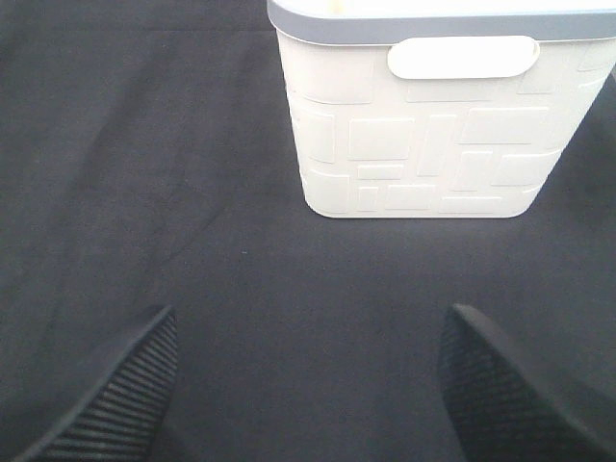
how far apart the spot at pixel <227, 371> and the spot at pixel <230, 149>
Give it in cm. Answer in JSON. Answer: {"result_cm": 27}
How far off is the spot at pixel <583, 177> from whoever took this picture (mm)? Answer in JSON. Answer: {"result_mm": 510}
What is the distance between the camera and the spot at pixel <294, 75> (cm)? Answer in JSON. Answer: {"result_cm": 34}
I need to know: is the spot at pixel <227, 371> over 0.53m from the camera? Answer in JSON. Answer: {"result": false}
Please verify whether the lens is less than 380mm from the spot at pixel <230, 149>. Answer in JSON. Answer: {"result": false}
